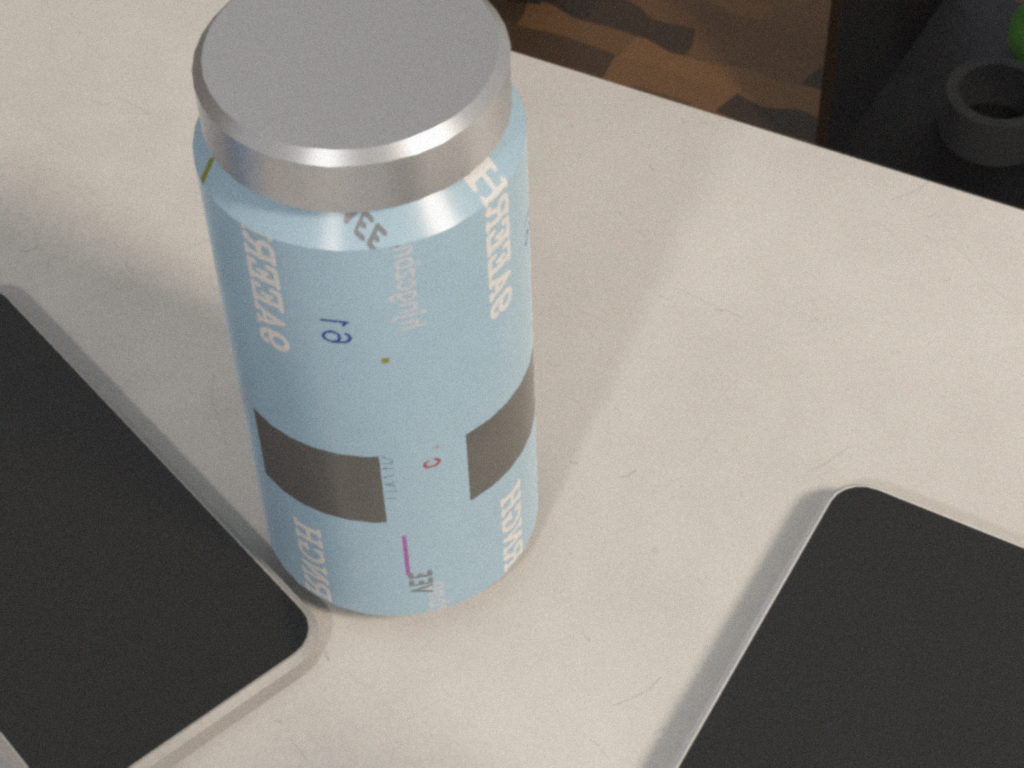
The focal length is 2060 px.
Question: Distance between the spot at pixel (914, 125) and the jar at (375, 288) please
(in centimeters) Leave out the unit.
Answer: 162.7

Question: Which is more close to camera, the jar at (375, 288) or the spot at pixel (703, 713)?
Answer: jar at (375, 288)

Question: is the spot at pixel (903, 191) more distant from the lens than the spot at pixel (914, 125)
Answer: no

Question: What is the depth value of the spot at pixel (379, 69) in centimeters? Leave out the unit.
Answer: 36.5

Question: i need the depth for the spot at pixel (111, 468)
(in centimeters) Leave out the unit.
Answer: 47.7

